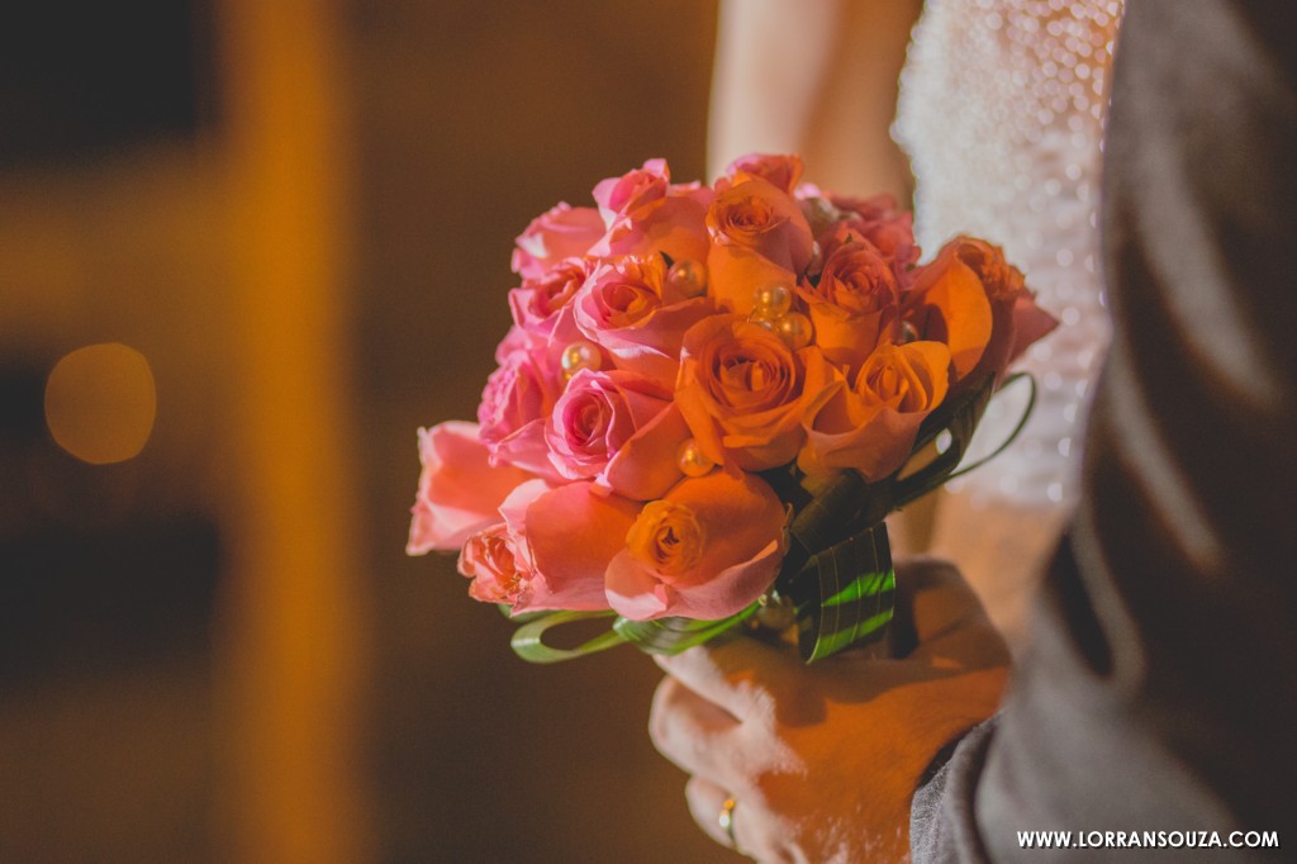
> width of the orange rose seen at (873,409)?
5.5 cm
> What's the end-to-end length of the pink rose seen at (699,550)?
5.6 cm
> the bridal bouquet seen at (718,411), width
19.6 cm
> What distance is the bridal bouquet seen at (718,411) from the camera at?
40.3 cm
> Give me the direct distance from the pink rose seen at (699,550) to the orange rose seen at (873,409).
6.6 cm
